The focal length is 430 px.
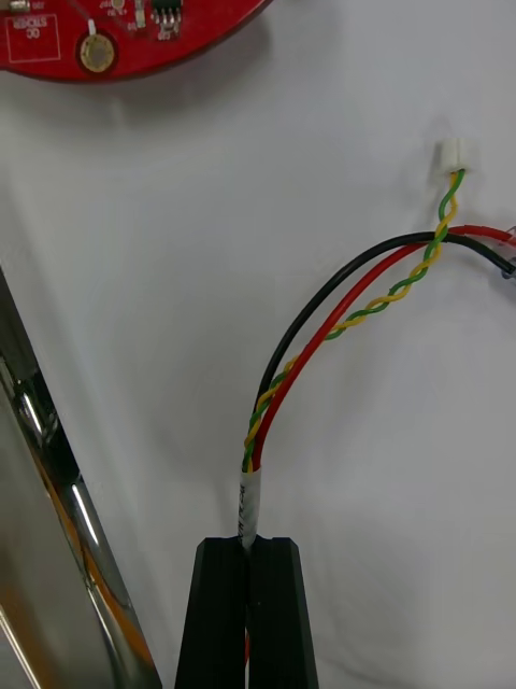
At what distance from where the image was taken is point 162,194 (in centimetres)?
9.5

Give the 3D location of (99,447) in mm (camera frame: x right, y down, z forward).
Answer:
(-42, 29, 119)

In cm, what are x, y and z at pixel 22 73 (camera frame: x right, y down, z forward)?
(-4.0, -4.8, 7.4)

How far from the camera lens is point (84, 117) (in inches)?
3.59

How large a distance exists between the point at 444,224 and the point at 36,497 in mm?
123

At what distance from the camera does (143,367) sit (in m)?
0.11

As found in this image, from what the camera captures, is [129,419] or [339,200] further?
[129,419]

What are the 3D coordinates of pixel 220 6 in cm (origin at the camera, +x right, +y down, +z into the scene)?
(-0.5, -5.7, 7.0)

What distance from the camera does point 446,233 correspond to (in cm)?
9.0

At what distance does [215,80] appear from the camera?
0.09 m

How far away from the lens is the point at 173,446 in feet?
0.38

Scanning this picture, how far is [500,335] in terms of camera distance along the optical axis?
0.328 feet

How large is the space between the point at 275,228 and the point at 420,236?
0.03 metres

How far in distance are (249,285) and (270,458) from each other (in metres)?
0.05

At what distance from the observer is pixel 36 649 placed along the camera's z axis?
115 mm

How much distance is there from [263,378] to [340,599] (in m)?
0.08

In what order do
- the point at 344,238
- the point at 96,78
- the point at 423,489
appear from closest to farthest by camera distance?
the point at 96,78 < the point at 344,238 < the point at 423,489

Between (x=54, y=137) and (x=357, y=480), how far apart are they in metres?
0.11

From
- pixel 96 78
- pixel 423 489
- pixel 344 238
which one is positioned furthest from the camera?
pixel 423 489

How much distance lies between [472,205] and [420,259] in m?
0.01

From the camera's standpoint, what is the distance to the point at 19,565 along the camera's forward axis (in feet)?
0.37

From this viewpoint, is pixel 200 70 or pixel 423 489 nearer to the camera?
pixel 200 70

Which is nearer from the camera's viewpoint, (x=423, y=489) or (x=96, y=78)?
(x=96, y=78)
